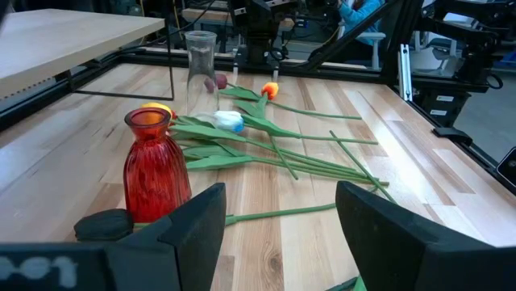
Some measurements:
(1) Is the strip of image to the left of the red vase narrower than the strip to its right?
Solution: yes
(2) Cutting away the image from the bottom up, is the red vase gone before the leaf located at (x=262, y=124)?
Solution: yes
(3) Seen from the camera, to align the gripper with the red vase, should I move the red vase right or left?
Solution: right
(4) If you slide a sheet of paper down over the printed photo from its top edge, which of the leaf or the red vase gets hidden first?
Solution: the leaf
